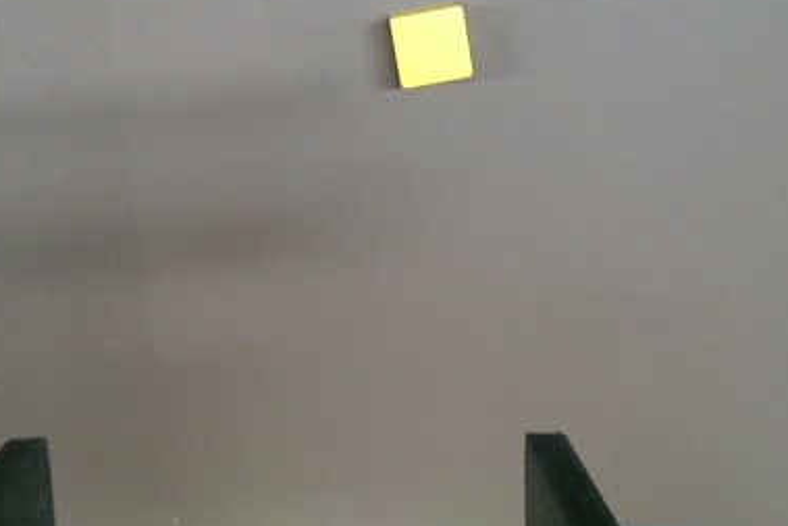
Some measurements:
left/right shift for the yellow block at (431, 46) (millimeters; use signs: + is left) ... -76
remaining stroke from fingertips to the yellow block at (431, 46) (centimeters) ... 40.0
